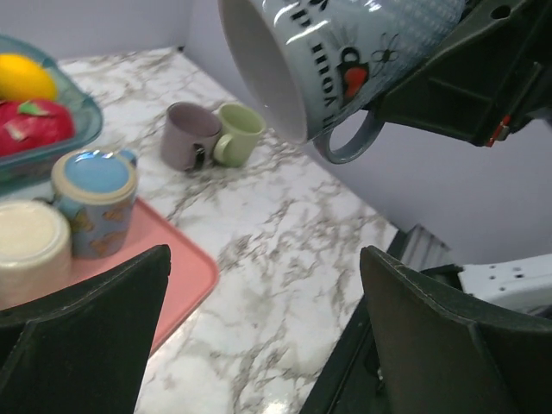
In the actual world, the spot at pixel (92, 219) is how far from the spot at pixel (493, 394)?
38.6 centimetres.
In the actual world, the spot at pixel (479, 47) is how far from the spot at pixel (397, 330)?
15.5 centimetres.
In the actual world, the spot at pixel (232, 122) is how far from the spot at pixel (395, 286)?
58.6 centimetres.
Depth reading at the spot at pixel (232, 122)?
64.3 centimetres.
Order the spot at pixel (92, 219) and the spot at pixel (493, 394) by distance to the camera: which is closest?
The spot at pixel (493, 394).
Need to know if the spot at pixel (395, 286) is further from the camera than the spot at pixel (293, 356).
No.
